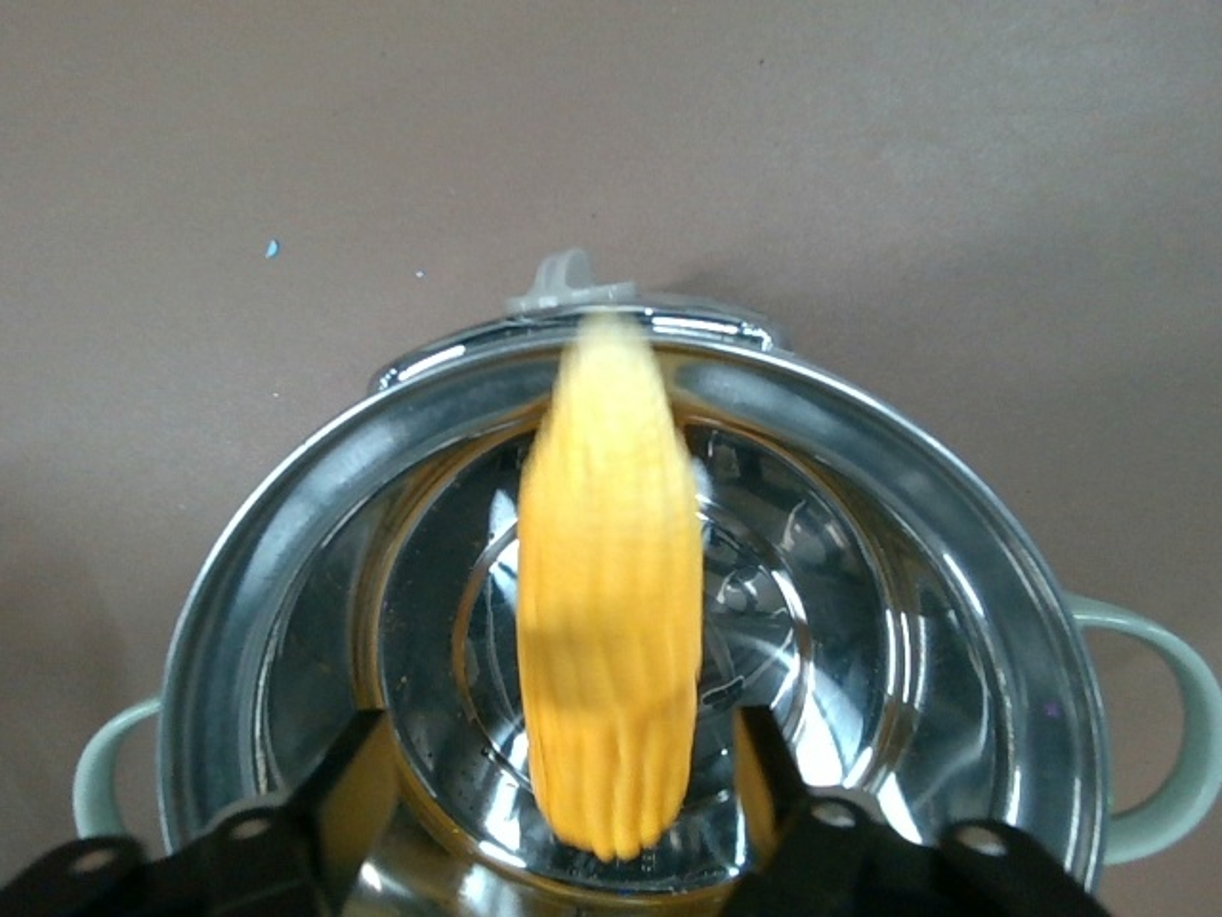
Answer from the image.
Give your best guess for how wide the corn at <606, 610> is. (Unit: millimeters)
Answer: 46 mm.
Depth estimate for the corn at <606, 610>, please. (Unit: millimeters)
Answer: 177 mm.
